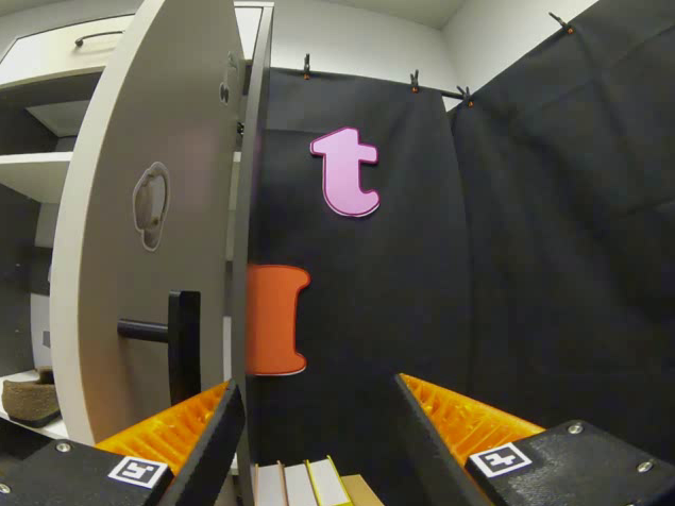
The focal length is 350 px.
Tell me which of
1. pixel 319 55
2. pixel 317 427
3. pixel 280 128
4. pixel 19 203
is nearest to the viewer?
pixel 19 203

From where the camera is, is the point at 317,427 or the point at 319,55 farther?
the point at 319,55

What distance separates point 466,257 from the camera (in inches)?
35.21

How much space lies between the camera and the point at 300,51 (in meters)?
1.467

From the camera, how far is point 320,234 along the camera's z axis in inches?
34.24

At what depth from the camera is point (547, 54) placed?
64.8 centimetres

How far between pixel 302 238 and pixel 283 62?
1.202 m

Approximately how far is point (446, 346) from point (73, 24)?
119.7 cm

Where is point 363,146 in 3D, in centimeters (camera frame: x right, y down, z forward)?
(7.9, -34.8, 93.4)

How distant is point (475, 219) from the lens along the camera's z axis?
3.020 ft

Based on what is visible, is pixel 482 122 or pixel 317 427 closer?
pixel 317 427

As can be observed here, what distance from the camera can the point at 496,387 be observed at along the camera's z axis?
0.751 m

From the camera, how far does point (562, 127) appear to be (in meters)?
0.641

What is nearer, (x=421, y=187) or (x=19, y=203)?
(x=19, y=203)

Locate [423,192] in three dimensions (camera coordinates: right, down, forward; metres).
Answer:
(0.246, -0.187, 0.922)

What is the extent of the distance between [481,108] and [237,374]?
42.09 inches

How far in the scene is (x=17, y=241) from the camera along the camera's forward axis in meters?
0.469

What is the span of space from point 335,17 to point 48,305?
2.126 meters

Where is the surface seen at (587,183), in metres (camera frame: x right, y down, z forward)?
(0.563, -0.154, 0.587)

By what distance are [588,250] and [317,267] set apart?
0.660m

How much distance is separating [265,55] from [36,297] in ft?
2.393

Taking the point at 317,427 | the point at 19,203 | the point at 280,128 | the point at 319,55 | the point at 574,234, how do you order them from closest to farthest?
1. the point at 19,203
2. the point at 574,234
3. the point at 317,427
4. the point at 280,128
5. the point at 319,55

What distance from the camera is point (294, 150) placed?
35.44 inches
